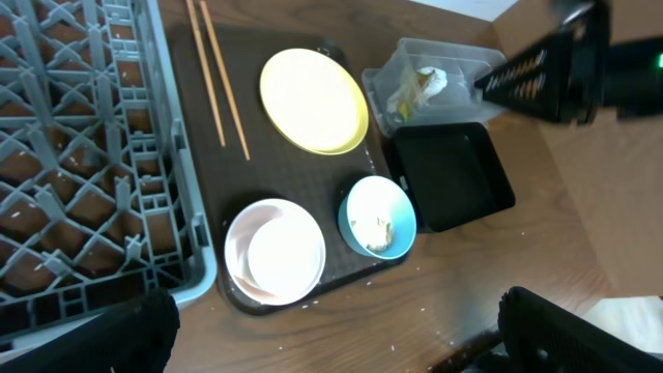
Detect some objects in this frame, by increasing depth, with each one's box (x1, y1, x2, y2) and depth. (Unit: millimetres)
1. blue dish rack: [0, 0, 217, 360], 342 mm
2. white round lid: [248, 217, 323, 296], 407 mm
3. black tray: [170, 25, 406, 316], 424 mm
4. light blue cup: [338, 176, 416, 260], 510 mm
5. yellow plate: [260, 49, 369, 155], 531 mm
6. crumpled plastic wrapper: [386, 66, 448, 122], 568 mm
7. black tray: [385, 123, 515, 232], 651 mm

